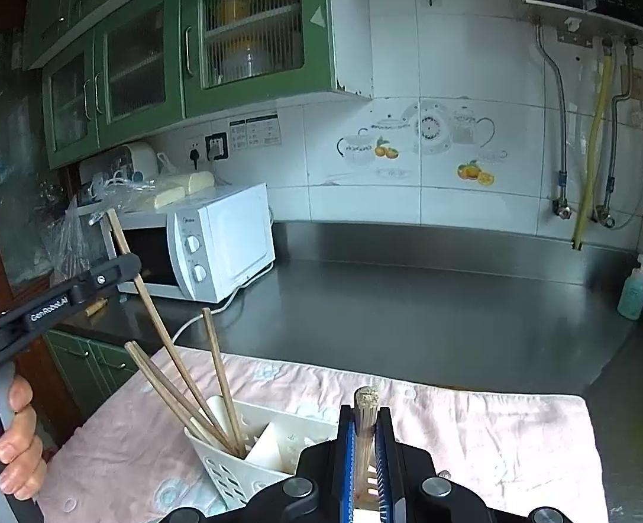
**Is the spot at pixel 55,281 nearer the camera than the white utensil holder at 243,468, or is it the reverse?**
the white utensil holder at 243,468

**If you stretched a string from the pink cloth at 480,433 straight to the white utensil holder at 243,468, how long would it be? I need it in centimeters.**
32.4 cm

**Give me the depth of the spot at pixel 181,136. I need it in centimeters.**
116.8 cm

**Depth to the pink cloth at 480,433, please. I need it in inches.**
16.3 in

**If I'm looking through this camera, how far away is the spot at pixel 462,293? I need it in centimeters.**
83.8 cm

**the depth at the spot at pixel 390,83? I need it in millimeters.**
889 mm

